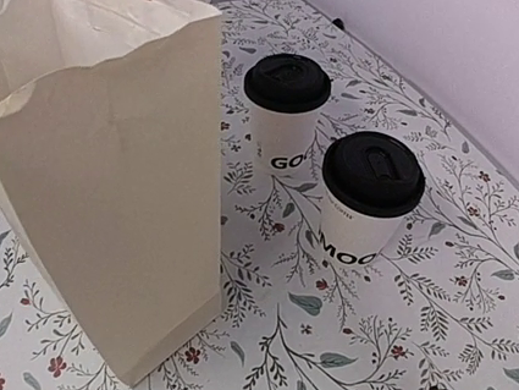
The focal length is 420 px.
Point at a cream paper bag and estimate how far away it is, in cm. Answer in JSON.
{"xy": [81, 91], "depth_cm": 14.4}
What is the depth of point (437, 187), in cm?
48.3
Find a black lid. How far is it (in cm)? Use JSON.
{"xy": [371, 172], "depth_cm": 32.0}
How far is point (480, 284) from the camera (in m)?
0.396
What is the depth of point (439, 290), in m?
0.390
